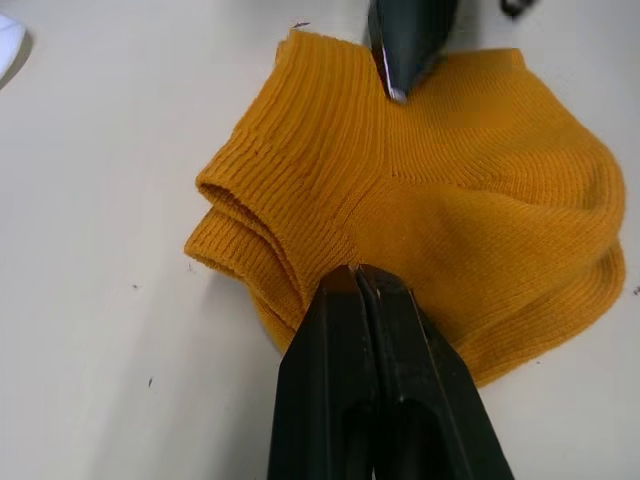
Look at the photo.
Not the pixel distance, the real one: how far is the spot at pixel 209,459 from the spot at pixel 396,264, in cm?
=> 6.4 centimeters
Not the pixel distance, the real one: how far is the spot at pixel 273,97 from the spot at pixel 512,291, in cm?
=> 7.1 centimeters
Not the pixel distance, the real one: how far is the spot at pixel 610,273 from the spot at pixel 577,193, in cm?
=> 1.8 centimeters
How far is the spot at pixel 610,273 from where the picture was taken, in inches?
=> 3.3 inches
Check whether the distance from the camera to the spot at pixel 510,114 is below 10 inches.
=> yep
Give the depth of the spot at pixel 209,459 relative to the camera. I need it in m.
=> 0.093 meters
